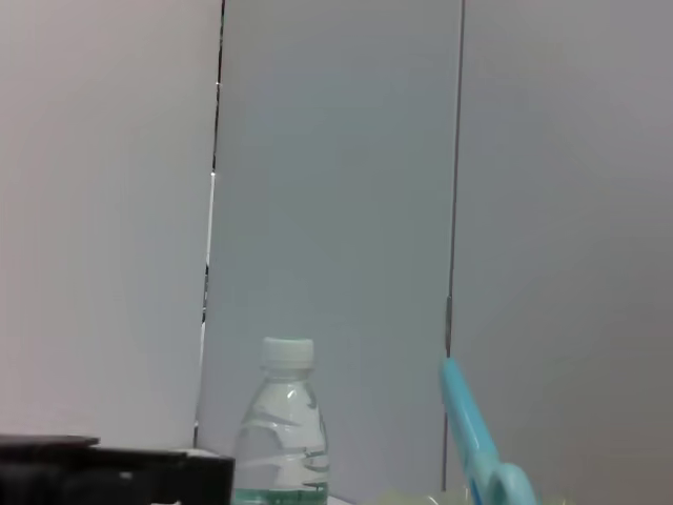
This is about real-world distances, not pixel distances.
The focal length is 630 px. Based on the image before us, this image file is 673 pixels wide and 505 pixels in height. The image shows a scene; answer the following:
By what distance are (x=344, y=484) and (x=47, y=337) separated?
0.37 metres

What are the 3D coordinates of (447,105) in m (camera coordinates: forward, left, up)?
(0.604, -0.098, 0.140)

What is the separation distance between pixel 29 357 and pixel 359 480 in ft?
1.27

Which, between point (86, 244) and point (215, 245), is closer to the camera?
point (86, 244)

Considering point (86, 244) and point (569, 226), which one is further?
point (86, 244)

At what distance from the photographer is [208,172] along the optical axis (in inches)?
34.07

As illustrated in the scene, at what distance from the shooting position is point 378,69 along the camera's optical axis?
2.205 ft

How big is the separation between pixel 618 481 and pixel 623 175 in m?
0.23

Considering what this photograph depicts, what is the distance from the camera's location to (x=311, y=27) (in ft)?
2.48

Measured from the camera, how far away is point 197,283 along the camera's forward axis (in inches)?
33.58

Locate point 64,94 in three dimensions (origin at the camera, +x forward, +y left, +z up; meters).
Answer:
(0.737, 0.320, 0.184)

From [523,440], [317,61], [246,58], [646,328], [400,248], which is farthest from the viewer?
[246,58]

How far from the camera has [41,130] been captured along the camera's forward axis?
0.72 meters

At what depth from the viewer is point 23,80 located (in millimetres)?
707

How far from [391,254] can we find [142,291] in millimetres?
345

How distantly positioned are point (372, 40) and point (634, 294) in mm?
380

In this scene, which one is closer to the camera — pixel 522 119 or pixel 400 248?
pixel 522 119

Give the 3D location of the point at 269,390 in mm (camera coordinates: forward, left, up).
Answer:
(386, 45, -83)

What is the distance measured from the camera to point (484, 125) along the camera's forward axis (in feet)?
1.88

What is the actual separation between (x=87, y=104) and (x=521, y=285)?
53.9 centimetres

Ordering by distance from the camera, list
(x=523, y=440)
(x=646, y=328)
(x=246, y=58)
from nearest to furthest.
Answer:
(x=646, y=328)
(x=523, y=440)
(x=246, y=58)

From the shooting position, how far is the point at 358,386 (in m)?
0.65

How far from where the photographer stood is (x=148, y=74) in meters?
0.81
